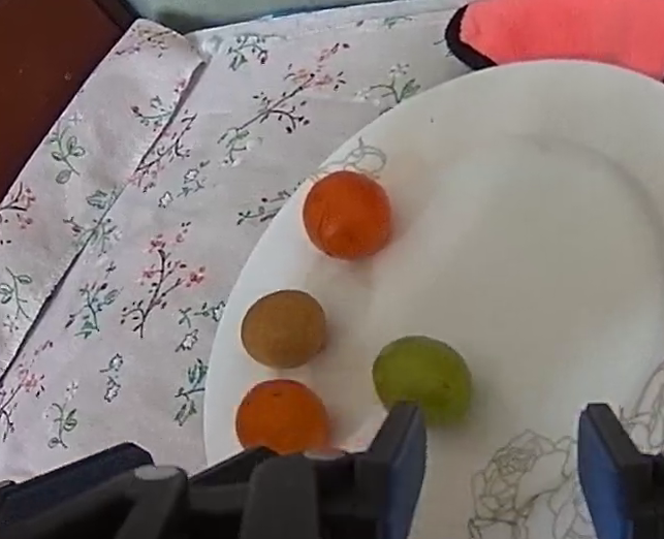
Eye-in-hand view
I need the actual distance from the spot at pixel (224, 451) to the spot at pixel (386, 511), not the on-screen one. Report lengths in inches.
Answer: My estimate is 7.1 in.
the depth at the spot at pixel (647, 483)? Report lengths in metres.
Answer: About 0.094 m from the camera.
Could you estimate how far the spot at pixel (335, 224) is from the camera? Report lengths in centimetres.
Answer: It's 28.0 cm away.
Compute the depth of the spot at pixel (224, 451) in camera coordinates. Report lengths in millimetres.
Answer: Maybe 271 mm.
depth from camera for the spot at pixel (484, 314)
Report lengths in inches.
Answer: 9.7 in from the camera.
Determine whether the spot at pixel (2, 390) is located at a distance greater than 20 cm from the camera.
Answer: Yes
